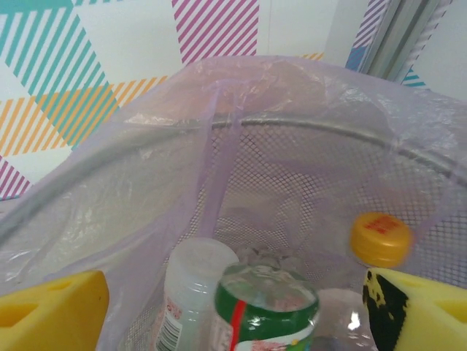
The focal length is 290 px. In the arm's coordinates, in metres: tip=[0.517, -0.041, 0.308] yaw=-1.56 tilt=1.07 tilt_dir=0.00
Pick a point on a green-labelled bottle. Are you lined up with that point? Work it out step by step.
Green-labelled bottle: at (266, 311)
Where the gripper would land if lowered straight down: (232, 320)
Offset right in the picture ≈ 0.018 m
Offset up in the picture ≈ 0.005 m
Picture right, in the arm's axes = (cos(yaw), sin(yaw)) = (cos(-1.56), sin(-1.56)) = (0.011, -1.000)
Picture up, in the arm's axes = (-sin(yaw), cos(yaw)) = (1.000, 0.011)
Move = offset right × picture right + offset up × picture up = 0.018 × (0.011, -1.000) + 0.005 × (1.000, 0.011) = (0.005, -0.018) m
Target = tip + move = (0.517, -0.041) + (0.005, -0.018) = (0.522, -0.059) m
Length of the move = √(0.005² + (-0.018)²) = 0.019 m
Lined up (within 0.02 m)? 0.019 < 0.02, so yes
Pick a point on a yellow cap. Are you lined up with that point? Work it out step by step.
Yellow cap: at (381, 239)
Where the gripper would land if lowered straight down: (232, 320)
Offset right in the picture ≈ 0.074 m
Offset up in the picture ≈ 0.031 m
Picture right, in the arm's axes = (cos(yaw), sin(yaw)) = (cos(-1.56), sin(-1.56)) = (0.011, -1.000)
Picture up, in the arm's axes = (-sin(yaw), cos(yaw)) = (1.000, 0.011)
Move = offset right × picture right + offset up × picture up = 0.074 × (0.011, -1.000) + 0.031 × (1.000, 0.011) = (0.032, -0.074) m
Target = tip + move = (0.517, -0.041) + (0.032, -0.074) = (0.549, -0.115) m
Length of the move = √(0.032² + (-0.074)²) = 0.081 m
Lined up (within 0.02 m)? 0.081 ≥ 0.02, so no
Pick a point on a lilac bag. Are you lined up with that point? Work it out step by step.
Lilac bag: at (219, 124)
Where the gripper would land if lowered straight down: (232, 320)
Offset right in the picture ≈ -0.006 m
Offset up in the picture ≈ 0.073 m
Picture right, in the arm's axes = (cos(yaw), sin(yaw)) = (cos(-1.56), sin(-1.56)) = (0.011, -1.000)
Picture up, in the arm's axes = (-sin(yaw), cos(yaw)) = (1.000, 0.011)
Move = offset right × picture right + offset up × picture up = -0.006 × (0.011, -1.000) + 0.073 × (1.000, 0.011) = (0.073, 0.007) m
Target = tip + move = (0.517, -0.041) + (0.073, 0.007) = (0.590, -0.034) m
Length of the move = √(0.073² + 0.007²) = 0.073 m
Lined up (within 0.02 m)? 0.073 ≥ 0.02, so no
